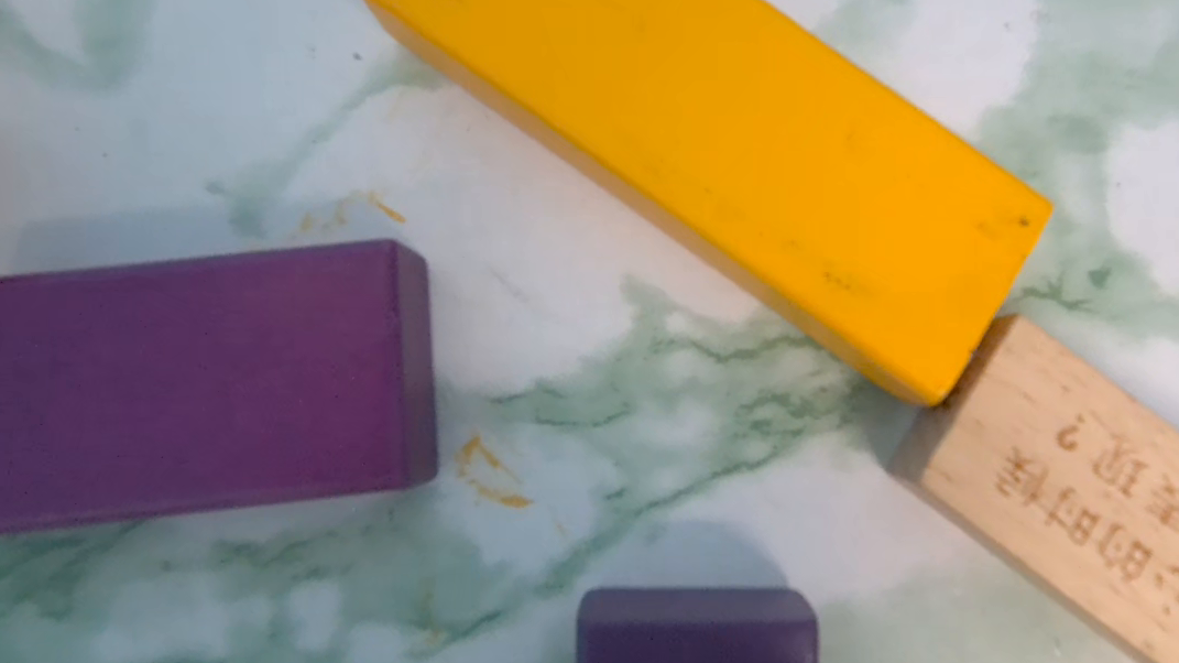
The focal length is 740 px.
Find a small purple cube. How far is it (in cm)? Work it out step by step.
Location: (210, 383)
Edge pixels: (145, 265), (170, 514)
Size in pixels = √((170 - 145)² + (514 - 265)²) = 250 px
Physical size ≈ 2.8 cm
Distance = focal length · physical size / size in pixels = 740 · 2.8 / 250 = 8.3 cm
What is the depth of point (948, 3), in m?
0.12
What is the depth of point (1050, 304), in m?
0.11
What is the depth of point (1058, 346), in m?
0.10
